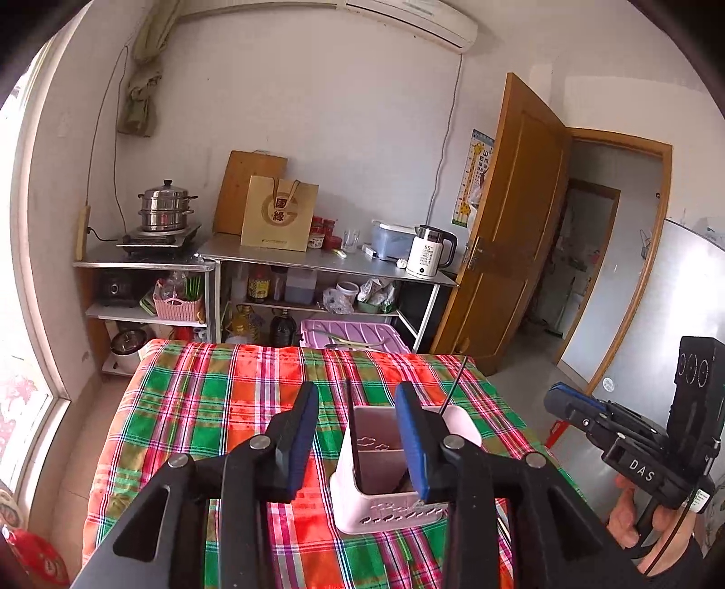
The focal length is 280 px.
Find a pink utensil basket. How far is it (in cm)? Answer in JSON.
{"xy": [379, 510], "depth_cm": 24.3}
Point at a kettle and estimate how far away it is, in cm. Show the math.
Location: (424, 260)
Endpoints: (426, 277), (438, 228)
Size in pixels = √((438 − 426)² + (277 − 228)²) = 50 px
Physical size ≈ 23.5 cm
Depth = focal length × physical size ÷ size in pixels = 280 × 23.5 ÷ 50 = 131.6 cm
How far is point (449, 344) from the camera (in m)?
1.576
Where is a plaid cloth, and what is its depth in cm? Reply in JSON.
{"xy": [197, 399], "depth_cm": 38.9}
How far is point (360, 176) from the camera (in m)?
1.404
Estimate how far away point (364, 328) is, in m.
1.558
